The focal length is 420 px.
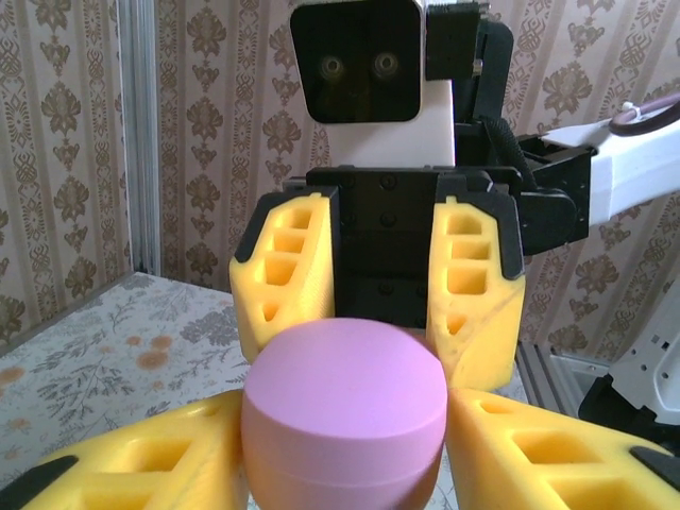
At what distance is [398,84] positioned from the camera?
14.1cm

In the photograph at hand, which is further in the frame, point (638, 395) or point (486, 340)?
point (638, 395)

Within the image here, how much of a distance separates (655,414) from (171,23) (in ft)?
2.707

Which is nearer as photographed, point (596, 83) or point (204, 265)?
point (596, 83)

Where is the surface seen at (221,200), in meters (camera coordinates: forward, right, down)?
(0.767, -0.226, -0.103)

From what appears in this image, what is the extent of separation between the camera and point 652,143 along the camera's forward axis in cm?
25.5

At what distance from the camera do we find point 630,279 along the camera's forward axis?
0.672 metres

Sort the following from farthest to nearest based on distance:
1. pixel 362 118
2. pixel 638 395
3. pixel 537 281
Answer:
pixel 537 281
pixel 638 395
pixel 362 118

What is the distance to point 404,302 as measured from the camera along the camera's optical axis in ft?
0.569

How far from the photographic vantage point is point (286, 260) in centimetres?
12.4

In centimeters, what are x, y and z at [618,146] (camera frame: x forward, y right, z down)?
(25.0, 16.8, -6.7)

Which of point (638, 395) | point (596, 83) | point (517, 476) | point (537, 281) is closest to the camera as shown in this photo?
point (517, 476)

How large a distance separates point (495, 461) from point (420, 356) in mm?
29

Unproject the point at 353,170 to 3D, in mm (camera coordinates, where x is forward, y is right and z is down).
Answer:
(160, 4, -33)

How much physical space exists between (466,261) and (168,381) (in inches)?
20.45

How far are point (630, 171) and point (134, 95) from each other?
729 mm

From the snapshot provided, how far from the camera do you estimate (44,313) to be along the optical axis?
631mm

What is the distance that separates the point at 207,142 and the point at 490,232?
27.51 inches

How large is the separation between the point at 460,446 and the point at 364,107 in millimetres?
114

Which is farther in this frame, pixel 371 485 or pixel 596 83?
pixel 596 83

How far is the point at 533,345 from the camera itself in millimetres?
744

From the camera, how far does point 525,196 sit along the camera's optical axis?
0.225 meters

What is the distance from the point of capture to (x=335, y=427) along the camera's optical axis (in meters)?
0.062
